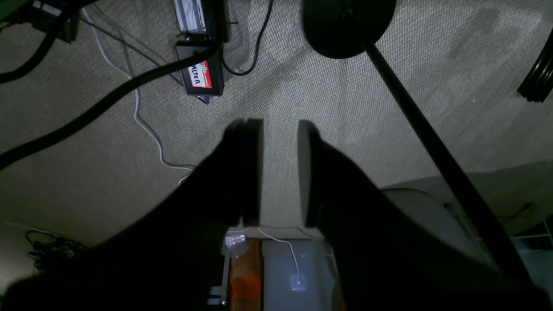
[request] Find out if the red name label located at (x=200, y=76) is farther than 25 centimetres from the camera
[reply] Yep.
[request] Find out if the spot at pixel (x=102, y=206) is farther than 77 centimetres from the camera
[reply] Yep.
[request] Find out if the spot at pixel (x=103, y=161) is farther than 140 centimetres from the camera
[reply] Nope.
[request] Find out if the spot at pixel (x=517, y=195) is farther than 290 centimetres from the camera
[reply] Nope.
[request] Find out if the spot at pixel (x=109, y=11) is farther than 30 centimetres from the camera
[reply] Yep.
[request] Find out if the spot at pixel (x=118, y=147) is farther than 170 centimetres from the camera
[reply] Nope.
